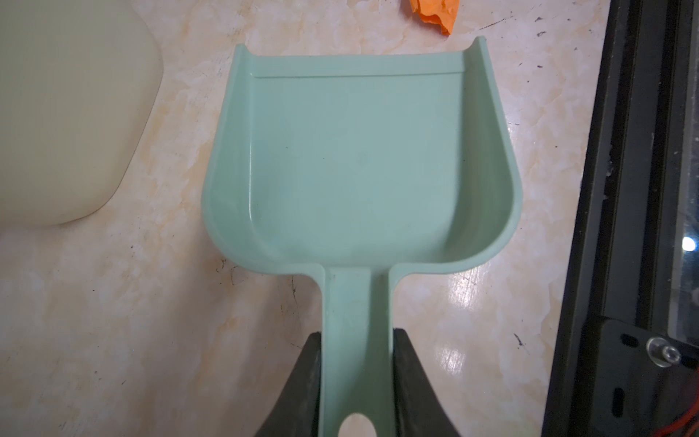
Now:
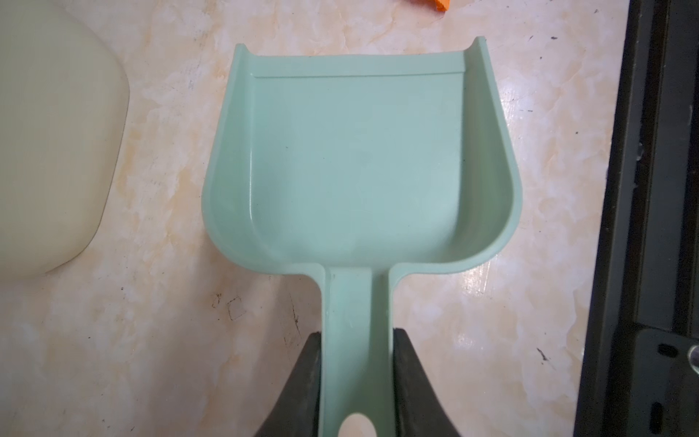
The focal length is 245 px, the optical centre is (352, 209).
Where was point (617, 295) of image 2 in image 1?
[587, 291]
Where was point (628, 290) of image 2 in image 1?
[596, 287]
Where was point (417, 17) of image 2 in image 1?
[424, 37]
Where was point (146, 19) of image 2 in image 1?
[187, 13]
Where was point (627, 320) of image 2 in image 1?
[595, 313]
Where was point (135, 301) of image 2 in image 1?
[143, 259]
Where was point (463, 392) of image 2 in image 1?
[444, 369]
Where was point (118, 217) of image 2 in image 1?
[137, 181]
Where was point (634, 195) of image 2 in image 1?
[604, 204]
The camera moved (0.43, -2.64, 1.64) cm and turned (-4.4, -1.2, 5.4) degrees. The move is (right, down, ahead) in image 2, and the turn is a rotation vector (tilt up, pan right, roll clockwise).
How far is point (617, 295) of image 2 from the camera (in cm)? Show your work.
Same point in image 1: (587, 291)
Lens distortion: small
Corrected for the turn = (587, 291) rotated by (4.4, 1.2, -5.4) degrees = (598, 250)
Shift in y = 250 - 295 = -45 px
Pixels from centre = 250 - 209 = 41 px
Depth = (focal length * move down - pixels from centre * move ahead) / shift = (245 * (-2.64) - 41 * 1.64) / (-45) = (-646.8 - 67.24) / (-45) = -714.04 / (-45) = 15.9 cm
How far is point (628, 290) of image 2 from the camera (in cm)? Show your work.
Same point in image 1: (596, 287)
Lens distortion: small
Corrected for the turn = (596, 287) rotated by (4.4, 1.2, -5.4) degrees = (607, 245)
Shift in y = 245 - 290 = -45 px
Pixels from centre = 245 - 209 = 36 px
Depth = (focal length * move down - pixels from centre * move ahead) / shift = (245 * (-2.64) - 36 * 1.64) / (-45) = (-646.8 - 59.04) / (-45) = -705.84 / (-45) = 15.7 cm
